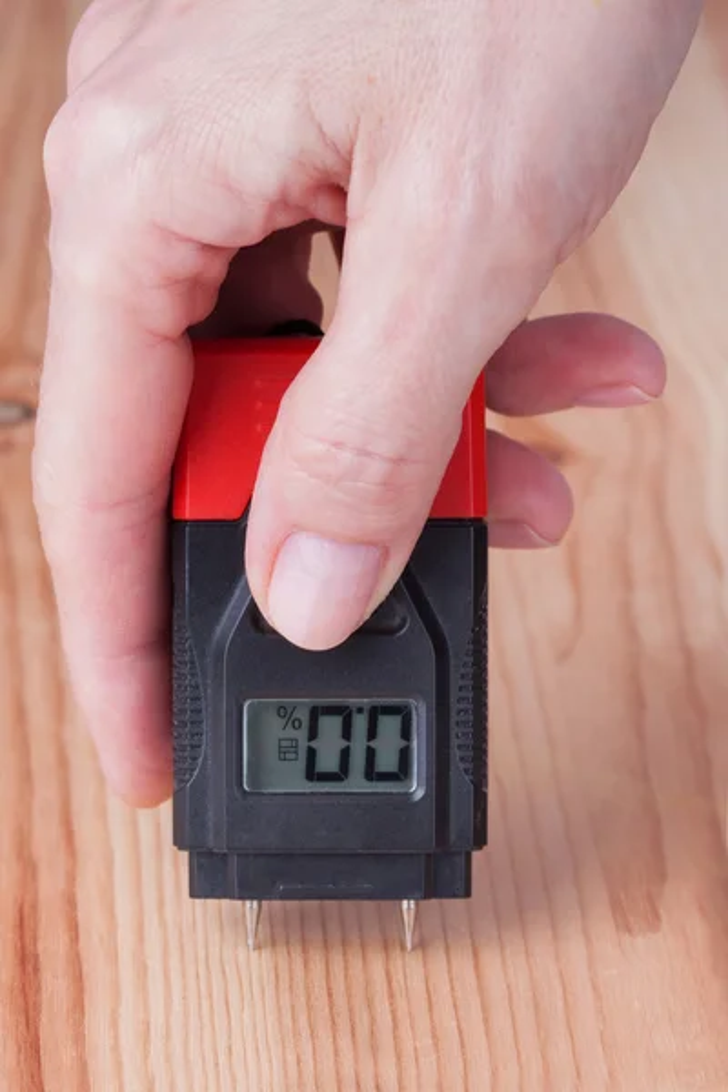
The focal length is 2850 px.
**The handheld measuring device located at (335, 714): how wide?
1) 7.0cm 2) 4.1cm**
2)

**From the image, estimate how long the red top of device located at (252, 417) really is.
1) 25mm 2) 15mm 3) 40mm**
3)

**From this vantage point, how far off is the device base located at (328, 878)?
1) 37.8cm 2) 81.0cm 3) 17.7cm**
1)

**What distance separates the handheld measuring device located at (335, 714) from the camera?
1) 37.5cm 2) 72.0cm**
1)

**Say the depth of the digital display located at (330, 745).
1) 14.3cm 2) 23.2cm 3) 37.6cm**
3)

